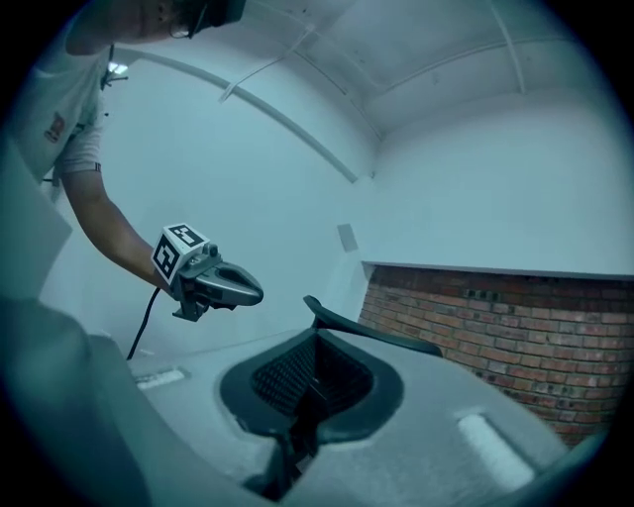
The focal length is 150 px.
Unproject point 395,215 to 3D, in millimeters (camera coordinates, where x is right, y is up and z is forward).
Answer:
(641, 308, 1142)

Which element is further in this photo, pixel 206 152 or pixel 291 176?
pixel 291 176

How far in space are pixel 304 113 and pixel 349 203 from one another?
2.986ft

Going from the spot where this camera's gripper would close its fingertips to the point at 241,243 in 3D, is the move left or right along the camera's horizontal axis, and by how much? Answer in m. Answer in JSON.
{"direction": "left", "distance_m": 0.460}

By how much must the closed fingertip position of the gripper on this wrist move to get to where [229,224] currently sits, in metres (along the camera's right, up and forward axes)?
(-0.521, 0.221, 0.702)

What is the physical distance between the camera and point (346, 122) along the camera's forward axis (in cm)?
130.2

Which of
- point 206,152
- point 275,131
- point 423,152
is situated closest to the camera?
point 206,152

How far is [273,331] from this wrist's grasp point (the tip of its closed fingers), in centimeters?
104.7

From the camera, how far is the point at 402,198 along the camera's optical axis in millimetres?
1138

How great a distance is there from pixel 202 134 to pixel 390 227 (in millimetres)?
1509

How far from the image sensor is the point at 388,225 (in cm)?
116.2

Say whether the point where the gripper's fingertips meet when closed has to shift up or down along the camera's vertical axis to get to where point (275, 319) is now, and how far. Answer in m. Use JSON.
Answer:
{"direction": "down", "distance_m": 0.416}

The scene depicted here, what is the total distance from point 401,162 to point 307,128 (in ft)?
3.191

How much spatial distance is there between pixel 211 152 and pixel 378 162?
5.453 ft

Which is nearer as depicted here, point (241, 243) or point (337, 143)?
point (241, 243)

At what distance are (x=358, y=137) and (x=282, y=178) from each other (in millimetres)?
1111

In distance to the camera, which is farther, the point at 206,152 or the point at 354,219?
the point at 354,219

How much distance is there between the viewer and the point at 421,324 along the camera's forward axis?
793 mm

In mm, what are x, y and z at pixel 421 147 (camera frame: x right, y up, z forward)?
(1025, 1050, 1132)

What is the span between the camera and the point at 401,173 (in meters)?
1.230

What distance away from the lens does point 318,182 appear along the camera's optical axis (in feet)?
3.843

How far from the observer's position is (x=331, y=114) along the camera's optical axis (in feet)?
3.878

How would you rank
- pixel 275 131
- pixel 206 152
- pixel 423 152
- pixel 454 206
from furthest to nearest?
pixel 423 152
pixel 275 131
pixel 454 206
pixel 206 152

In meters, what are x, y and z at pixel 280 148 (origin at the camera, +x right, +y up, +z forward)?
(-0.280, 0.783, 0.972)

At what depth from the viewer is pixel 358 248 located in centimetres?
122.1

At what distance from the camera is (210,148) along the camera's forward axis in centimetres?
70.3

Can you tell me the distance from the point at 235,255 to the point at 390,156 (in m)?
1.809
